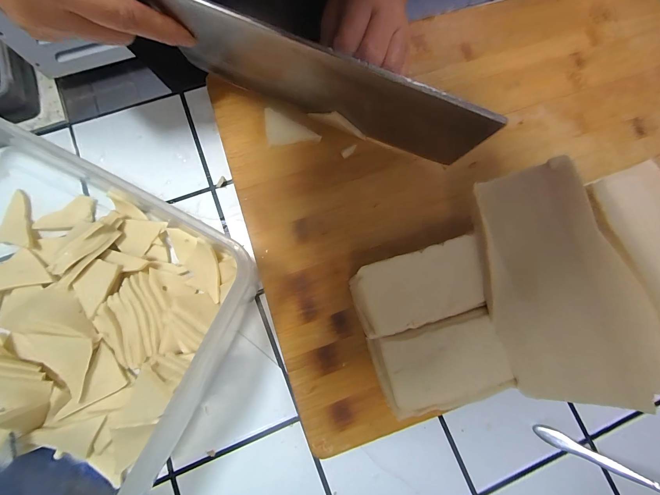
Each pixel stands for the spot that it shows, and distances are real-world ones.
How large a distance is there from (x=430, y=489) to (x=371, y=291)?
16.5 cm

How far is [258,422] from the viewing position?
21.6cm

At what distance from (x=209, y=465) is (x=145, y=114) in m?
0.30

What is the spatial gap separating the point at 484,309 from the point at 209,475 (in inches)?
8.88

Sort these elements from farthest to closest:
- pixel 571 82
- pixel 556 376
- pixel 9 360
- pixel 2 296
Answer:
pixel 571 82 → pixel 2 296 → pixel 9 360 → pixel 556 376

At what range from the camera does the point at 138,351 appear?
211mm

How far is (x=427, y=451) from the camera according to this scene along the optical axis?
21.6 cm

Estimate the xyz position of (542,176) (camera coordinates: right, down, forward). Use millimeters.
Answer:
(125, -42, 166)

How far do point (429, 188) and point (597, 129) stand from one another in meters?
0.16

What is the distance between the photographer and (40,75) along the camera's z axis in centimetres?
97.6

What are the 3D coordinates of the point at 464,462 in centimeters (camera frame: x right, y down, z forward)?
(10.2, 16.3, 21.5)

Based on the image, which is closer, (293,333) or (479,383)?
(479,383)

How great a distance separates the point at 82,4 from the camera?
0.15 metres

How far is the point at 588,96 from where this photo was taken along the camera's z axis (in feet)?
0.82

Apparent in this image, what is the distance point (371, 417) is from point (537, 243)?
153 millimetres

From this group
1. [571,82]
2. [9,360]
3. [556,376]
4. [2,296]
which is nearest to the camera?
[556,376]

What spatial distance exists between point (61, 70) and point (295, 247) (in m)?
1.34

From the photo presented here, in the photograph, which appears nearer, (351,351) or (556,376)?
(556,376)

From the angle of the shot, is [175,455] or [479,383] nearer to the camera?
[479,383]

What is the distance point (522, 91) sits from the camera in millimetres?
249

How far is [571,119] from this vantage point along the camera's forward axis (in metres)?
0.24

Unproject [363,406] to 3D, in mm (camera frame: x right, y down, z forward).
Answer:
(23, 110, 196)

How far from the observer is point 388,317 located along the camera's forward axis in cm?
17.1
